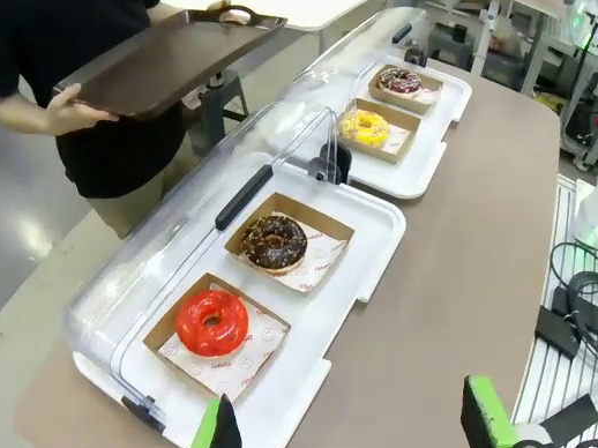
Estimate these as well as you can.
the red donut at (211, 322) z distance from camera: 52 cm
estimated width of the chocolate donut at (274, 241): 9 cm
